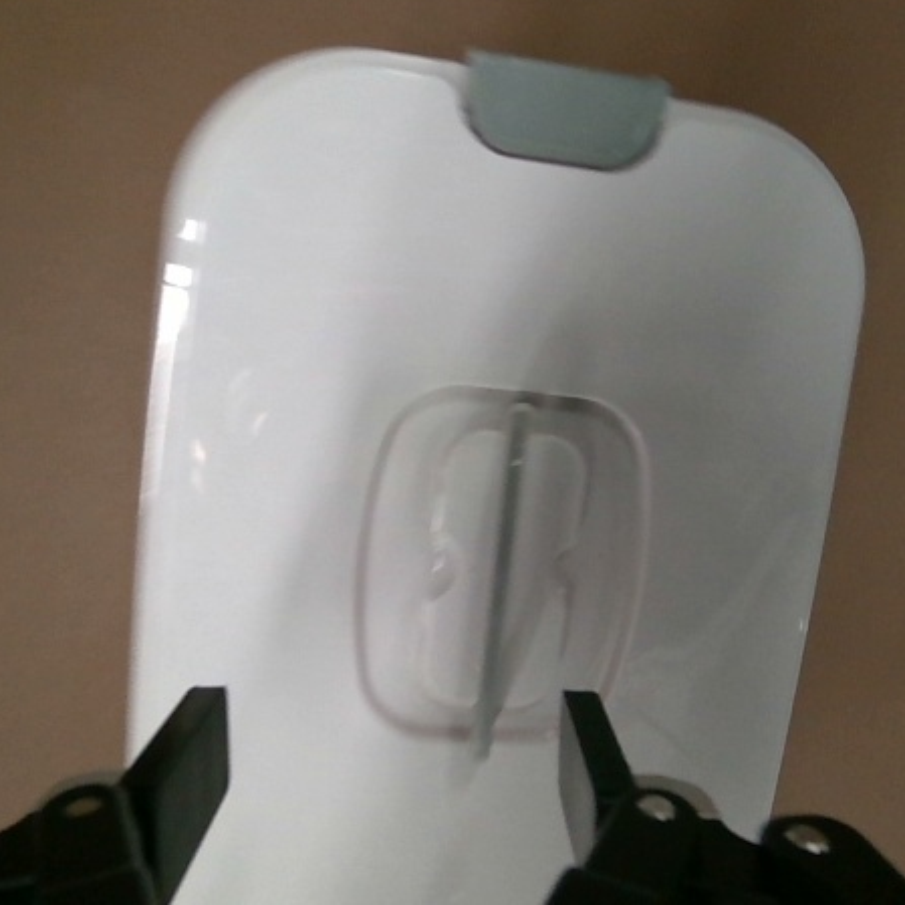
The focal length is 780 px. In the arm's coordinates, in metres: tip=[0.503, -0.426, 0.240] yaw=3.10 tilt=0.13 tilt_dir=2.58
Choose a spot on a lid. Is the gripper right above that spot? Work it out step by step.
Lid: pixel (317, 303)
Going straight down, the gripper lands at: (375, 541)
Error right in the image ≈ -0.017 m
Error up in the image ≈ 0.088 m
Image right, in the arm's axes = (cos(yaw), sin(yaw)) = (cos(3.10), sin(3.10)) = (-0.999, 0.042)
Image up, in the arm's axes = (-sin(yaw), cos(yaw)) = (-0.042, -0.999)
Move = error right * image right + error up * image up = -0.017 * (-0.999, 0.042) + 0.088 * (-0.042, -0.999) = (0.013, -0.089) m
Goal = tip + move = (0.503, -0.426) + (0.013, -0.089) = (0.516, -0.515) m
Length of the move = sqrt(0.013^2 + (-0.089)^2) = 0.090 m
Lined up (within 0.02 m)? 0.090 >= 0.02, so no
